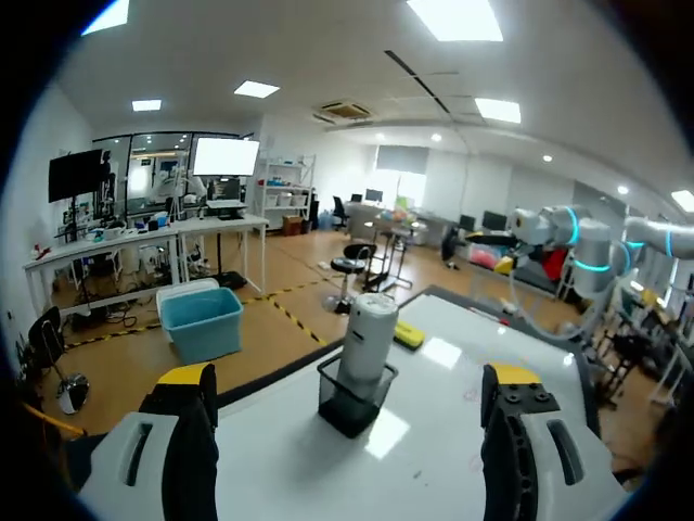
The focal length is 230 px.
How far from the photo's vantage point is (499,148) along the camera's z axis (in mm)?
3318

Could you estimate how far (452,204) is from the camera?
4369 millimetres

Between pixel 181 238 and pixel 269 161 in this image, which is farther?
pixel 269 161

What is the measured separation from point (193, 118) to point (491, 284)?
6.729 meters

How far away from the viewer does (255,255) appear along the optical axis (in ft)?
10.260

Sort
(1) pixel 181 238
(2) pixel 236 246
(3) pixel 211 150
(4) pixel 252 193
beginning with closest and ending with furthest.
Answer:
1. (1) pixel 181 238
2. (3) pixel 211 150
3. (2) pixel 236 246
4. (4) pixel 252 193

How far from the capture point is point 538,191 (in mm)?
3213

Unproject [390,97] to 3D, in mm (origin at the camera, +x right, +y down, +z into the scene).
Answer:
(580, -2575, 2714)

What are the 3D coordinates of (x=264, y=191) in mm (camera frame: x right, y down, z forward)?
(-1682, -1469, 3985)

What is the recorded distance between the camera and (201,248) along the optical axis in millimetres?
2602

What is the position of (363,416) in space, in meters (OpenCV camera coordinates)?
(0.014, 0.179, 0.237)

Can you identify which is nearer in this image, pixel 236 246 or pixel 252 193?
pixel 236 246

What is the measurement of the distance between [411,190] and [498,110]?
112.95 inches

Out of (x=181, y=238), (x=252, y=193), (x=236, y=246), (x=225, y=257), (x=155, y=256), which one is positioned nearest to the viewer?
(x=181, y=238)

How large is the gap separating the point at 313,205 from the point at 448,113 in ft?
11.506

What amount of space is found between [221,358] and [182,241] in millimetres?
879

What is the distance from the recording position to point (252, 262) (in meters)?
2.883

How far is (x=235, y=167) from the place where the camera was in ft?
5.896

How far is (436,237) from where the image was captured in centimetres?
512.8

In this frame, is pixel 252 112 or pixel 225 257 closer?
pixel 225 257

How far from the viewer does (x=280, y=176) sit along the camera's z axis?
4.506 metres

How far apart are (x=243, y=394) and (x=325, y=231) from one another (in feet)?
16.740

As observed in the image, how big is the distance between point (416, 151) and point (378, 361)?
17.378 feet
